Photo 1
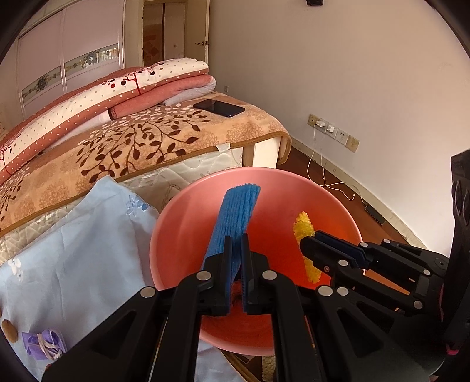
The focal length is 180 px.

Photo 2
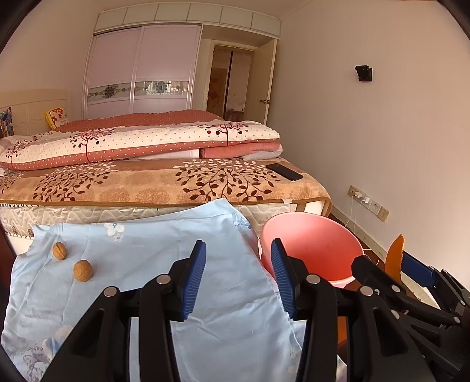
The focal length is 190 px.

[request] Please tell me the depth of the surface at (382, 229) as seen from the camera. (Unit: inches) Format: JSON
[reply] {"value_in": 39.0}
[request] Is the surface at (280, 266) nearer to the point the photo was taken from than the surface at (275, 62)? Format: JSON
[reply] {"value": true}
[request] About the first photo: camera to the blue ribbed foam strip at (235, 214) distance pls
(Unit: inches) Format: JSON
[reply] {"value_in": 5.4}
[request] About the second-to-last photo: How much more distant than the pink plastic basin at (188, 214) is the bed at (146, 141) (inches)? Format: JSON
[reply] {"value_in": 5.4}
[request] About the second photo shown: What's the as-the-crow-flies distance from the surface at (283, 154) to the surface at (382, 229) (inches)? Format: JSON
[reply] {"value_in": 62.2}
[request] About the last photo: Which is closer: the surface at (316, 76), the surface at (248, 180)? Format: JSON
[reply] {"value": "surface at (248, 180)"}
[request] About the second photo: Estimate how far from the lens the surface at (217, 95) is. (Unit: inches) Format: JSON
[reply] {"value_in": 132.4}
